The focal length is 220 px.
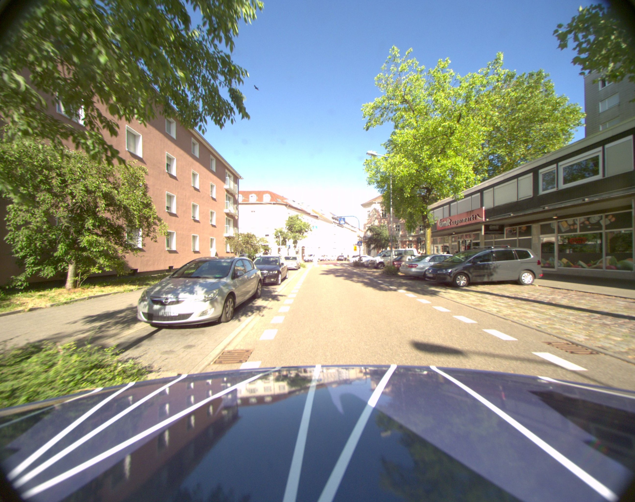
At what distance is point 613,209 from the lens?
1036 cm

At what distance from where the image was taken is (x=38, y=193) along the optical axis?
20.5 feet

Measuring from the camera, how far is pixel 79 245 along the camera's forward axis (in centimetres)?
773

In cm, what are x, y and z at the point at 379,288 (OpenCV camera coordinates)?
(288, 165, 1066)

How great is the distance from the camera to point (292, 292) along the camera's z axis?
963 centimetres

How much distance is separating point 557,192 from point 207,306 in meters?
18.7

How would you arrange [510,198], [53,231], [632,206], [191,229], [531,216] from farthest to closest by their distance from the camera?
[191,229], [510,198], [531,216], [632,206], [53,231]

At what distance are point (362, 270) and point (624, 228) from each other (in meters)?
15.3

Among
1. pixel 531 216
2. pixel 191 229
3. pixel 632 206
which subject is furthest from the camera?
pixel 191 229

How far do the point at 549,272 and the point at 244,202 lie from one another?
4413 centimetres

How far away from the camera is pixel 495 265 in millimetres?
9754

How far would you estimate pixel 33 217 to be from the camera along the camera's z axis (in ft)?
20.5

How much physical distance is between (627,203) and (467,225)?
856 centimetres

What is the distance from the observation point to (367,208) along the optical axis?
4736 cm

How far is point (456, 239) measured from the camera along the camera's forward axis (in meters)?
22.6

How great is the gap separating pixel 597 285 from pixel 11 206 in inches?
899

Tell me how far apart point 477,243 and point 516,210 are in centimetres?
821

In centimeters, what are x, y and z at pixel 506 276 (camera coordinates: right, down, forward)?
(818, 98, 971)

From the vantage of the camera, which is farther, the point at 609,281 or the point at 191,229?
the point at 191,229

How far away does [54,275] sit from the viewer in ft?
25.7

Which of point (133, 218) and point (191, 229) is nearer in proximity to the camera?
point (133, 218)

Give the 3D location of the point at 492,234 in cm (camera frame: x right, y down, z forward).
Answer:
(1269, -137, 1625)

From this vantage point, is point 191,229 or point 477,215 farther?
point 191,229
